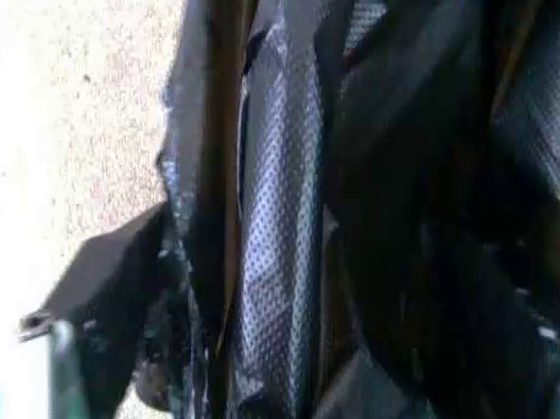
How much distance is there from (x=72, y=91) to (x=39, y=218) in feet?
0.27

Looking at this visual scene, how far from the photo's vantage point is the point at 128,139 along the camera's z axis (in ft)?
1.05

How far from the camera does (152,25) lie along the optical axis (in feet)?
1.07

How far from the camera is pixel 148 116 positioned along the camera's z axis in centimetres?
32.2

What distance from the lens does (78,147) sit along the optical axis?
315mm

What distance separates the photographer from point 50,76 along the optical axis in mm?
315

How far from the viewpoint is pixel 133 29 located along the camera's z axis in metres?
0.32

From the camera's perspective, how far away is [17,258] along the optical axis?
306 millimetres

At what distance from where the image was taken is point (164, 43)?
32.6 centimetres

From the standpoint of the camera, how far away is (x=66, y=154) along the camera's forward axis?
31.4 cm

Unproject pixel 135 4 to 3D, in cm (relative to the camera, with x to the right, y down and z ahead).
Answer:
(-12.0, -12.7, 32.4)

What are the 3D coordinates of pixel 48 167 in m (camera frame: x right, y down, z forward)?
(-0.189, -0.025, 0.312)

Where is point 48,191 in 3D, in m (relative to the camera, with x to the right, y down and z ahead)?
(-0.188, -0.011, 0.311)

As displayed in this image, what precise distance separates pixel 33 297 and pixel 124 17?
0.19 meters

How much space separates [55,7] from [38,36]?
0.073ft
